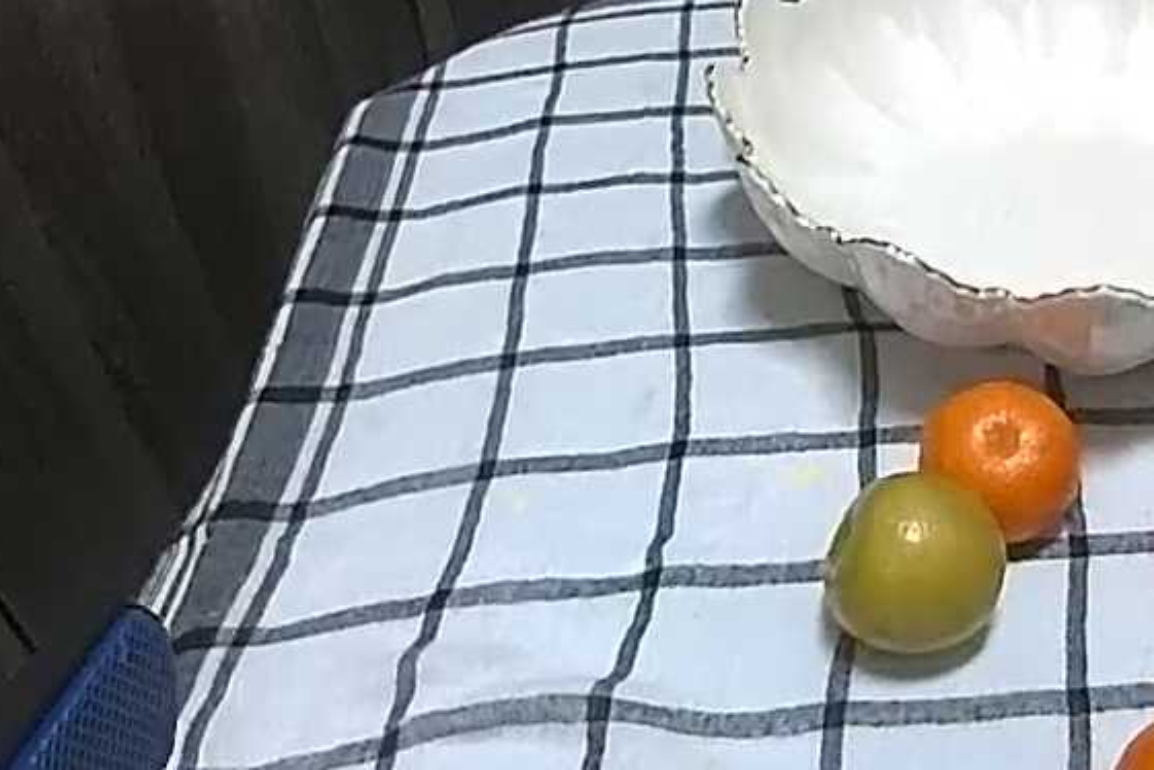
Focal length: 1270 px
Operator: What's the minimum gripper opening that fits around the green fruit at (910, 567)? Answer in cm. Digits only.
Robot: 4.6
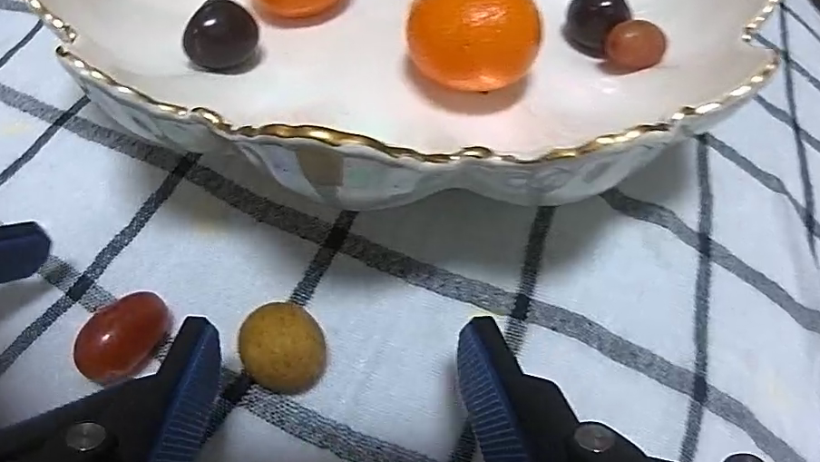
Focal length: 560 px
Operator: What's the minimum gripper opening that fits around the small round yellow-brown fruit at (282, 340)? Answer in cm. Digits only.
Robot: 2.2
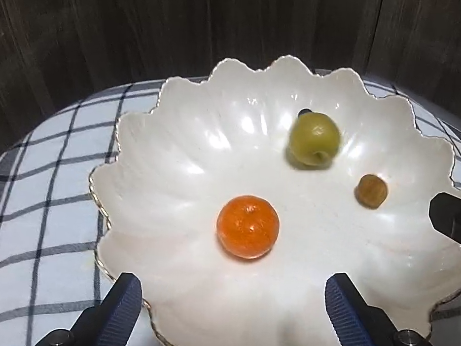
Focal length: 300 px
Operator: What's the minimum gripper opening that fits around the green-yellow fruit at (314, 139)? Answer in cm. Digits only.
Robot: 4.4
